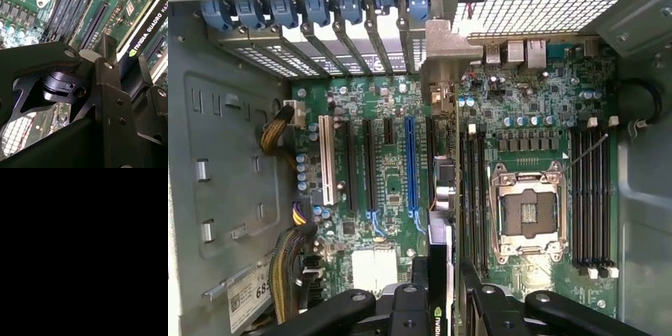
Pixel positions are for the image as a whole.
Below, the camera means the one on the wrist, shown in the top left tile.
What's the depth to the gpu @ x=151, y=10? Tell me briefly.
The gpu @ x=151, y=10 lies at roughly 13.1 cm from the camera.
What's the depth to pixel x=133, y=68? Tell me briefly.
Pixel x=133, y=68 lies at roughly 14.4 cm from the camera.
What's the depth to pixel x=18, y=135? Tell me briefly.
Pixel x=18, y=135 lies at roughly 41.3 cm from the camera.
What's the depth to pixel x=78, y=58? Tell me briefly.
Pixel x=78, y=58 lies at roughly 11.8 cm from the camera.
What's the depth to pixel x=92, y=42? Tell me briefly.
Pixel x=92, y=42 lies at roughly 31.2 cm from the camera.
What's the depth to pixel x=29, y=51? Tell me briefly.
Pixel x=29, y=51 lies at roughly 10.0 cm from the camera.
